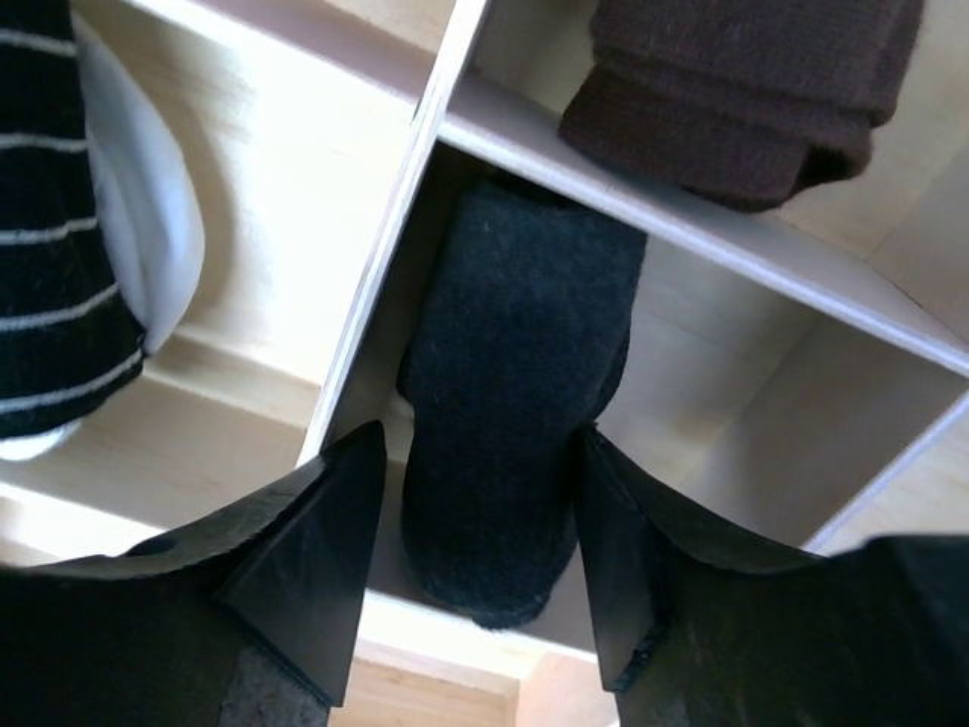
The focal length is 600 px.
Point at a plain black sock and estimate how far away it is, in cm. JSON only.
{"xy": [515, 393], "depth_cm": 12.0}
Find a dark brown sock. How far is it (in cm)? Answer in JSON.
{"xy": [742, 74], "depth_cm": 7.8}
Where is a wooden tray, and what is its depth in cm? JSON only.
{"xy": [438, 114], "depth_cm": 8.5}
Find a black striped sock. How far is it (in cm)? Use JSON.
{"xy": [61, 273], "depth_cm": 11.0}
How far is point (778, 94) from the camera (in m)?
0.081
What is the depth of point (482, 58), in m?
0.122
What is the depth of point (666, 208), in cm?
9.5
